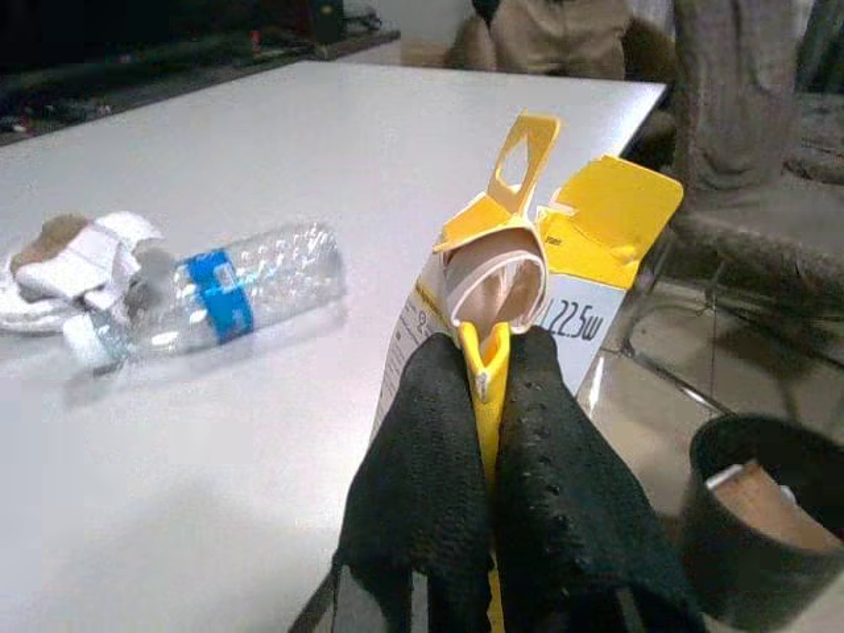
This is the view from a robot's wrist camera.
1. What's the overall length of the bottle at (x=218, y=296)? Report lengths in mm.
Estimated 158 millimeters.
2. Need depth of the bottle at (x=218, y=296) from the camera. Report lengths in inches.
The bottle at (x=218, y=296) sits about 12.1 inches away.
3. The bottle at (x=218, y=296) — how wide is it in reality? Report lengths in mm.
It measures about 53 millimeters.
